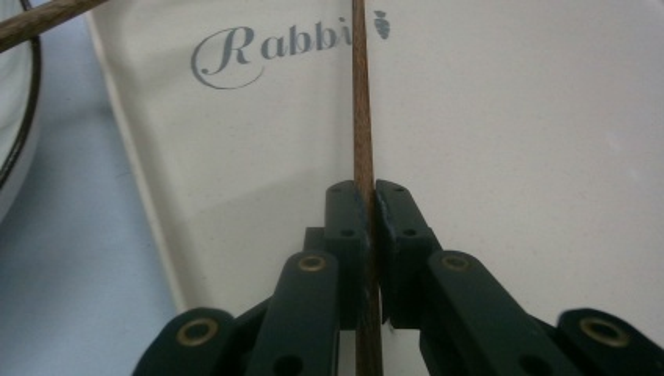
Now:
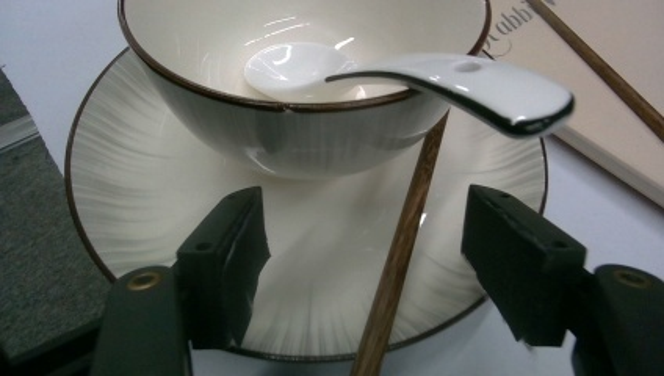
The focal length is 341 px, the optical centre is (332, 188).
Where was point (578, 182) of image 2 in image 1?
hidden
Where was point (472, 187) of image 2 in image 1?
on the gripper
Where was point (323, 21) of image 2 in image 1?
out of view
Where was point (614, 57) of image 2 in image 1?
[404, 143]
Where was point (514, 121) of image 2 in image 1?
moved
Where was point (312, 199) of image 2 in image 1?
out of view
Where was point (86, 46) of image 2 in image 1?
out of view
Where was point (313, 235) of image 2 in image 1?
out of view
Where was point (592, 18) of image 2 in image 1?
[424, 74]
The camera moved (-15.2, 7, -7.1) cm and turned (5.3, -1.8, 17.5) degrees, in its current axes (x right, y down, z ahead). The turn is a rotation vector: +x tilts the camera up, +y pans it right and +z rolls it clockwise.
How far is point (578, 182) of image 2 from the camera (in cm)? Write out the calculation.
Match in image 1: hidden, so can't triangulate
Estimated depth ≈ 16.6 cm
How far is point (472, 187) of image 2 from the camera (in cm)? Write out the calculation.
Match in image 1: it moves with the camera, so can't triangulate
Estimated depth ≈ 9.5 cm
